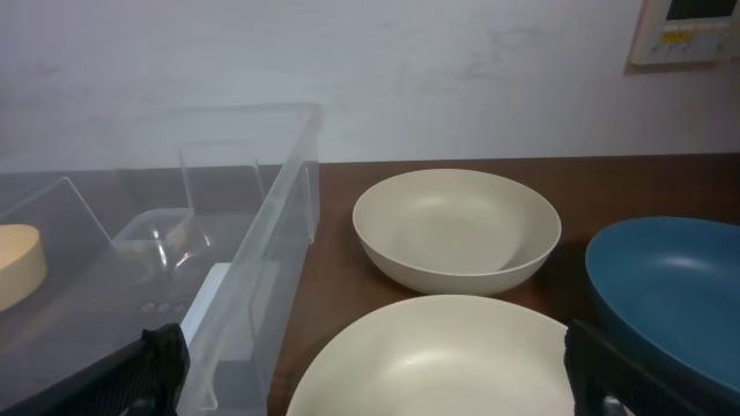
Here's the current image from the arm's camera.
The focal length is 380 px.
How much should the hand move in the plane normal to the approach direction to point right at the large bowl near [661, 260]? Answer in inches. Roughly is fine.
right: 11 inches; down: 5 inches
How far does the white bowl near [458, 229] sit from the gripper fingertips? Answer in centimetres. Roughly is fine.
36 centimetres
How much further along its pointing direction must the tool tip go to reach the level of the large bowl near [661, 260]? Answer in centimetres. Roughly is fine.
23 centimetres
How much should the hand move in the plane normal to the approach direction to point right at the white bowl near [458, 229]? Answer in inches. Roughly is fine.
right: 4 inches; down: 5 inches
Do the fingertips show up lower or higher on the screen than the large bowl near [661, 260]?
lower
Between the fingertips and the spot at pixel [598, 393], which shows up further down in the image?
the spot at pixel [598, 393]
